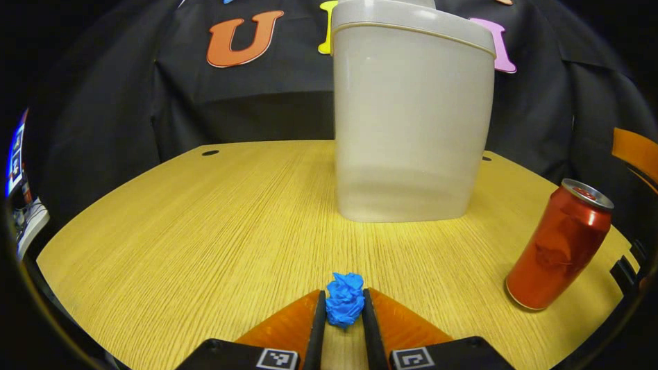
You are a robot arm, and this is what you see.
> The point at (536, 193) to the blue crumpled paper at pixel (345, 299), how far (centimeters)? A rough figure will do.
~46 cm.
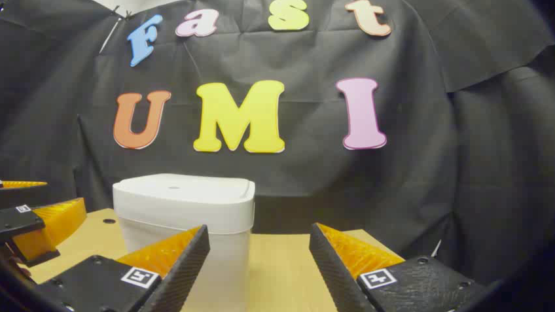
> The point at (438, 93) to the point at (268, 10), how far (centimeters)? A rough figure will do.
~89 cm.
